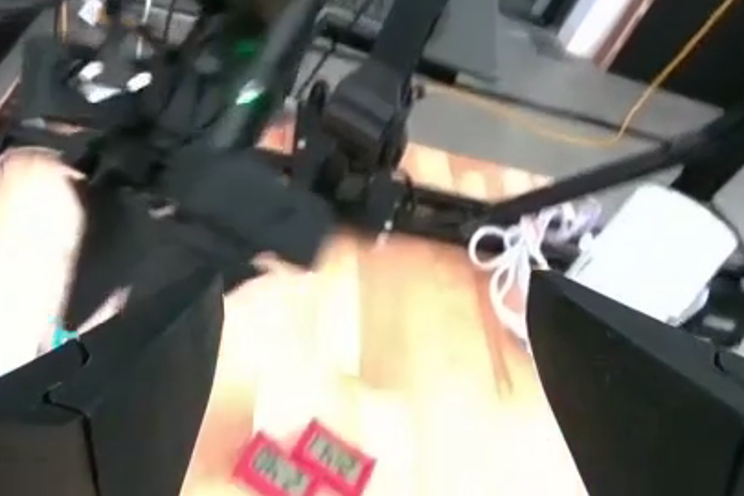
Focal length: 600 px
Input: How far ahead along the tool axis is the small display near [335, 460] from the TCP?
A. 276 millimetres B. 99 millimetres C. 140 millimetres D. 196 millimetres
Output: A. 276 millimetres
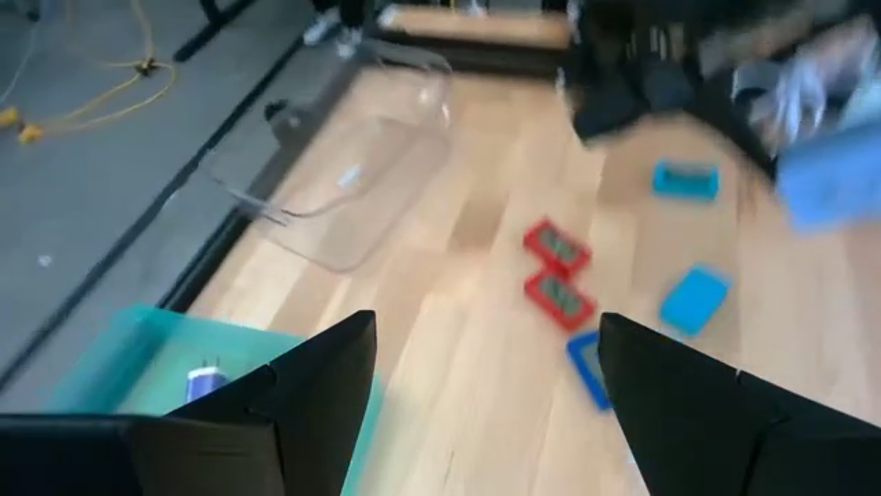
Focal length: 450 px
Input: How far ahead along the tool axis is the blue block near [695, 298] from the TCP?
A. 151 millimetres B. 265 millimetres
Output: B. 265 millimetres
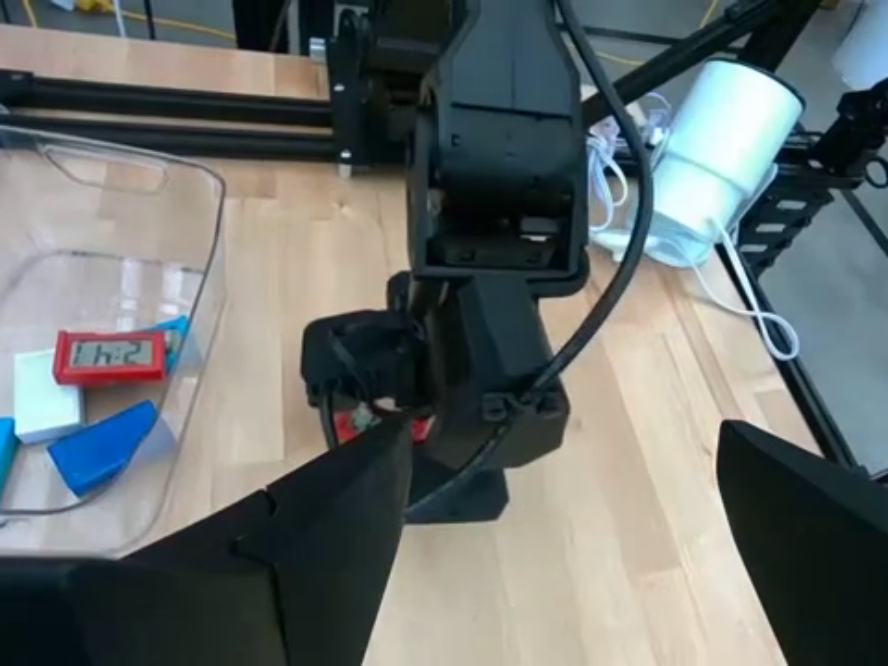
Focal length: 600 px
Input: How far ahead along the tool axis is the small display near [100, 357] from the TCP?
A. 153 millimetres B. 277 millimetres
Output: B. 277 millimetres
